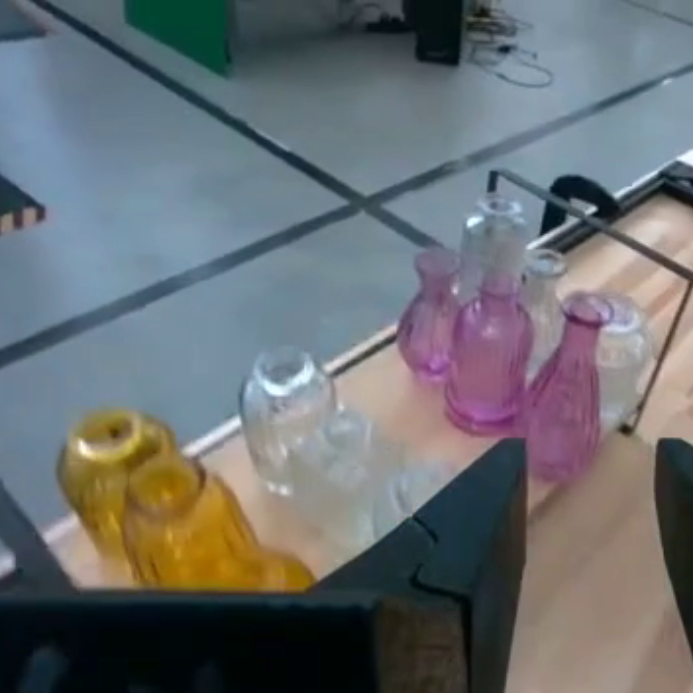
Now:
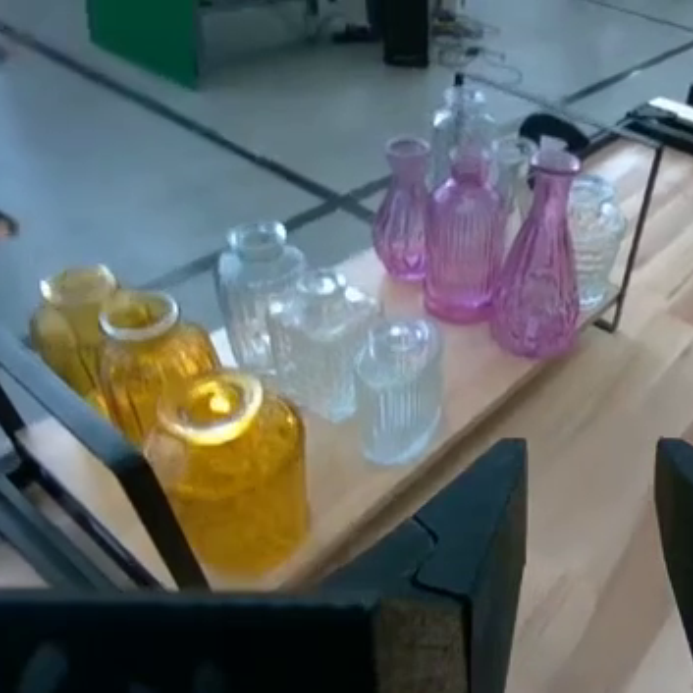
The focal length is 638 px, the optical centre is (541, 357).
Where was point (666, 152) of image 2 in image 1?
out of view
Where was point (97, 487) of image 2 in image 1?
hidden
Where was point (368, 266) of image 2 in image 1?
[389, 361]
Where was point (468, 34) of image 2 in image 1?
[501, 30]
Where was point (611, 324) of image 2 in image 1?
[630, 427]
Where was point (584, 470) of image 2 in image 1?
[594, 599]
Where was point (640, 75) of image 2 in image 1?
[673, 84]
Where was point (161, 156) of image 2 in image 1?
[190, 145]
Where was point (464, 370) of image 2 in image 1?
hidden
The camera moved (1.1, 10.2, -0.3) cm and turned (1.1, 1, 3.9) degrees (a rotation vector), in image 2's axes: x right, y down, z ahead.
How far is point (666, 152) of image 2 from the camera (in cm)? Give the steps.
In image 1: out of view, so can't triangulate
Estimated depth ≈ 92.6 cm
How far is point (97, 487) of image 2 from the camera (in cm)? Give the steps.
In image 1: hidden, so can't triangulate
Estimated depth ≈ 36.3 cm
